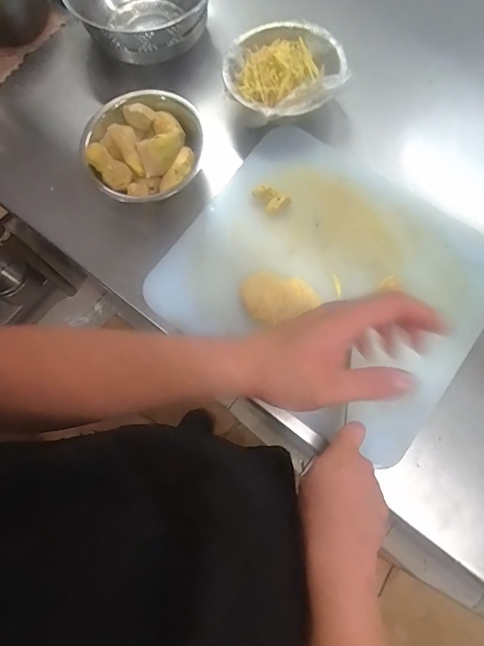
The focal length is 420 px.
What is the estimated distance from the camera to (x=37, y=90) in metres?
0.70

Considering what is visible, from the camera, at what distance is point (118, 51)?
65.0 cm

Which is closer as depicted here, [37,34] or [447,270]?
[447,270]

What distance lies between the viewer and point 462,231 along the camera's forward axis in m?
0.54

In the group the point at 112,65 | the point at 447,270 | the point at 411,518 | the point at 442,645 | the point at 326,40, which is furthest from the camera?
the point at 442,645

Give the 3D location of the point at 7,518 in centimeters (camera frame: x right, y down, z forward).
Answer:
(-14.5, 12.1, 26.1)

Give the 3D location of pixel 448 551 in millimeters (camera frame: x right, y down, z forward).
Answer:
(235, 260, 480)

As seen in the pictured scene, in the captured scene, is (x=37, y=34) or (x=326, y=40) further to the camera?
(x=37, y=34)

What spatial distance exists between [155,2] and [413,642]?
156.8 cm

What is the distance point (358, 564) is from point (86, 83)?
767 mm

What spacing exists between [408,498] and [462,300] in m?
0.25

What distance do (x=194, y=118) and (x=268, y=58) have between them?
0.430 feet

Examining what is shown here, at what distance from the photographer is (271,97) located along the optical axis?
0.60 metres

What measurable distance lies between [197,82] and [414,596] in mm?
1346

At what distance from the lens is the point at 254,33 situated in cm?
62.3

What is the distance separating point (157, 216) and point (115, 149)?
0.12m

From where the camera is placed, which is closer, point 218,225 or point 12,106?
point 218,225

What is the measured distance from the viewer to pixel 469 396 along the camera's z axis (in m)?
0.56

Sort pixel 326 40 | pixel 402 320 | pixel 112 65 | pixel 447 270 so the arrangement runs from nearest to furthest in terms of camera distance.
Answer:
1. pixel 402 320
2. pixel 447 270
3. pixel 326 40
4. pixel 112 65

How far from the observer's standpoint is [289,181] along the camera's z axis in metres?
0.58

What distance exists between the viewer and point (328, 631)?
1.051ft

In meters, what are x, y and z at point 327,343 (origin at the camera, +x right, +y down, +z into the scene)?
(0.061, 0.015, 0.300)

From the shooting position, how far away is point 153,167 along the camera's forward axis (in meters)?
0.58
